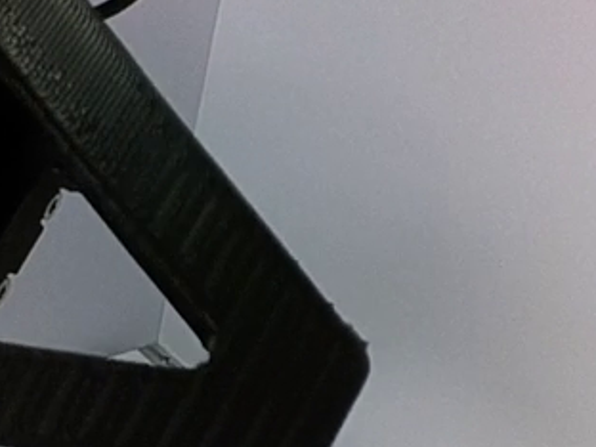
The spot at (419, 117) lies at roughly 586 mm from the camera.
The spot at (228, 132) appears at a camera distance of 749 mm.
Of the spot at (163, 46) and the spot at (277, 367), the shallower in depth is the spot at (277, 367).
The camera is separated from the spot at (287, 155) by 696 mm.
Relative to the camera, the spot at (348, 304) is deeper than the spot at (155, 102) by 599 mm.
The distance from the spot at (348, 304) to the spot at (277, 367) is 600 mm.
The distance of the spot at (419, 117) from the spot at (228, 132) is about 250 mm.
